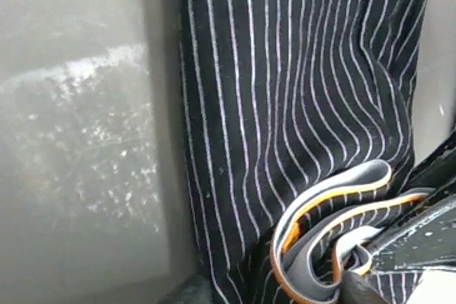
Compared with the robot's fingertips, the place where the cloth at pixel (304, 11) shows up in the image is higher.
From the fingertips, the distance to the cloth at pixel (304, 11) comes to 0.083 meters.
